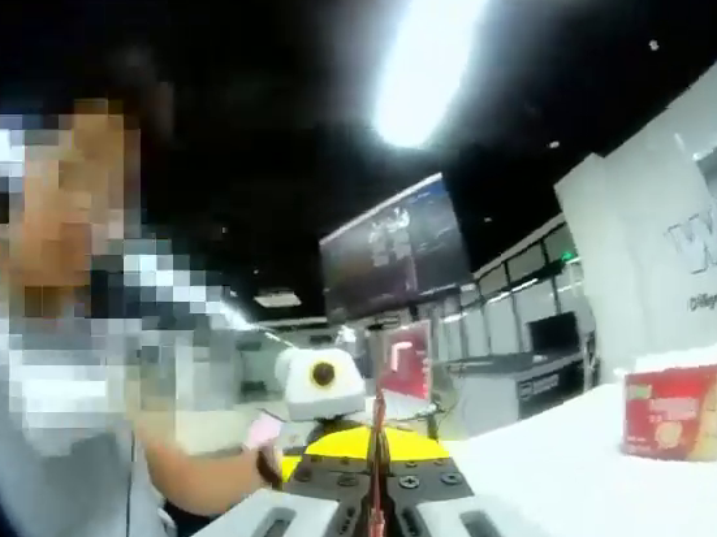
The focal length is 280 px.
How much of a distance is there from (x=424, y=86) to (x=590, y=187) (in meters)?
1.869

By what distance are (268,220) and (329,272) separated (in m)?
2.059

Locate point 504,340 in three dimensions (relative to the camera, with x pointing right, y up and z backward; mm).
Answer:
(2538, -1208, -4215)

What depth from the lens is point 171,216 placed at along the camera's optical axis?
8.063ft

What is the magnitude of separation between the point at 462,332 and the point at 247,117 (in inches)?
205.75

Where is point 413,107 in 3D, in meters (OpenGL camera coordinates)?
(0.346, 1.113, -1.624)

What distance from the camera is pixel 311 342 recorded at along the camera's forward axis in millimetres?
4670

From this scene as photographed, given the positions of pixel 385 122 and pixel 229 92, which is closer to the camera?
pixel 229 92

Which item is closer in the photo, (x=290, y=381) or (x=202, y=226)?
(x=290, y=381)

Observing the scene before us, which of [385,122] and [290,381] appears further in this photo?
[385,122]

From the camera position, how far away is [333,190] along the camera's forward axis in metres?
2.548

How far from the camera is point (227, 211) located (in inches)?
102.65

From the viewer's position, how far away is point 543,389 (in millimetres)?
1777

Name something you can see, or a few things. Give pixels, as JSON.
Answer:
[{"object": "pouch", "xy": [376, 483]}, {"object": "box", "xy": [676, 411]}]

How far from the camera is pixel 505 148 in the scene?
81.00 inches

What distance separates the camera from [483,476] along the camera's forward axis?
39.7 centimetres

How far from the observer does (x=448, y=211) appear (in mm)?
714

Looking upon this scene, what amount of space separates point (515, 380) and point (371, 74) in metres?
2.471
